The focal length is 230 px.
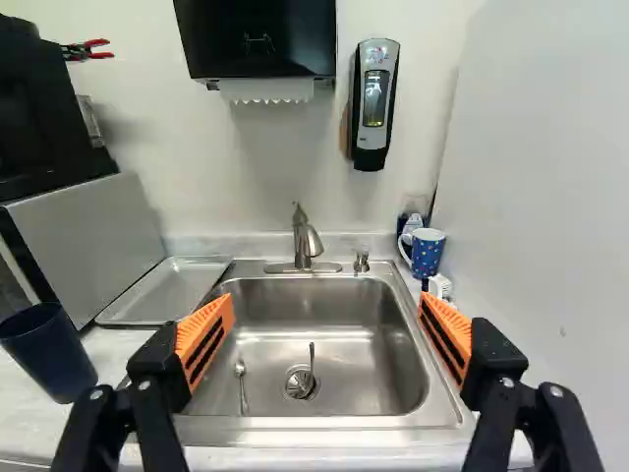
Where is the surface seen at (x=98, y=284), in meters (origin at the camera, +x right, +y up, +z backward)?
(-0.548, -0.093, -0.565)

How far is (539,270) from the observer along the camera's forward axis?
36.8 centimetres

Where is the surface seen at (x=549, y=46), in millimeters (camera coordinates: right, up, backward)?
(342, 303, -337)

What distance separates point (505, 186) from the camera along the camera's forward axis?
0.44 meters

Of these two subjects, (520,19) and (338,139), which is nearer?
(520,19)

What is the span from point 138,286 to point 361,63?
2.775ft

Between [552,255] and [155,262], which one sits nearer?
[552,255]

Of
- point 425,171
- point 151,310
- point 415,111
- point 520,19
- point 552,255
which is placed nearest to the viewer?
point 552,255

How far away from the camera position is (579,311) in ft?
0.99

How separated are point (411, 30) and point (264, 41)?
1.315 ft

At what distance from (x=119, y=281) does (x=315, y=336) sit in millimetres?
582

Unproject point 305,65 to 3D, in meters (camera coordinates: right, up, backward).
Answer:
(-0.036, 0.356, -0.458)

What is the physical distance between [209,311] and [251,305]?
0.66 m

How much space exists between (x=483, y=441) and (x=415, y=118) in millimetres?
771

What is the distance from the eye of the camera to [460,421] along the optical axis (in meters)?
0.37

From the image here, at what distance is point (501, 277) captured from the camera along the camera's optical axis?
45.2 centimetres

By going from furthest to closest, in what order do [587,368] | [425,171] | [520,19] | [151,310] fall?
[425,171], [151,310], [520,19], [587,368]

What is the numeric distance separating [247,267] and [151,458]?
2.460 feet

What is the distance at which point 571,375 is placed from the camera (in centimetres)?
31.1

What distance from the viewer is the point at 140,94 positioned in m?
0.66

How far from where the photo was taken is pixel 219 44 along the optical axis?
0.43 m

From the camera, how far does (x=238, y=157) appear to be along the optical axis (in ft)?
2.42

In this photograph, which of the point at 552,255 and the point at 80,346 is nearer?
the point at 552,255
